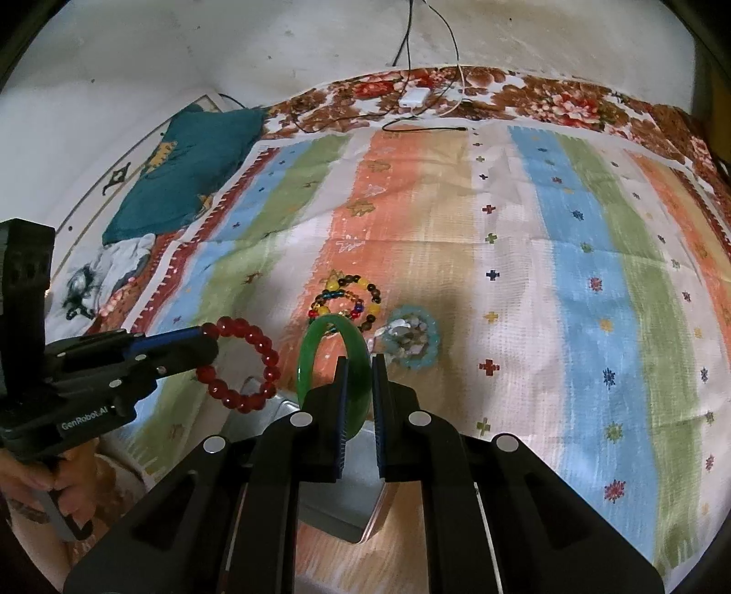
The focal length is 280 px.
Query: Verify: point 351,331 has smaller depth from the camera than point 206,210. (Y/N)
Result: Y
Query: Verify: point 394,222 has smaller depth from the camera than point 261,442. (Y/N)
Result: N
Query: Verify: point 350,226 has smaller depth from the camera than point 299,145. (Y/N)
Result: Y
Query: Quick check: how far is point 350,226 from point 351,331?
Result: They're about 29.8 centimetres apart.
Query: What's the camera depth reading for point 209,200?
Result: Close to 59.8 centimetres.
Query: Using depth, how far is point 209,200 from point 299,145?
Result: Estimated: 28.1 centimetres.
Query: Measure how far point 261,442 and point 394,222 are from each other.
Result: roughly 36.4 centimetres
